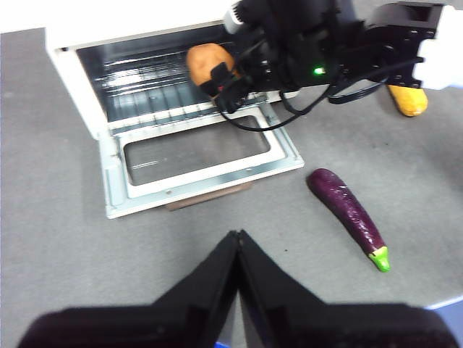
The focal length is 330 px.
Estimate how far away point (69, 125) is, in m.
0.590
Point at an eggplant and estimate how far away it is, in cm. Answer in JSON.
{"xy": [325, 184], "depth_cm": 48.5}
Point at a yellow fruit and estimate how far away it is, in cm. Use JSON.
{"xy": [410, 101], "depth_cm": 58.5}
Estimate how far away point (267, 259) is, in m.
0.103
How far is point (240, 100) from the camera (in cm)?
42.8
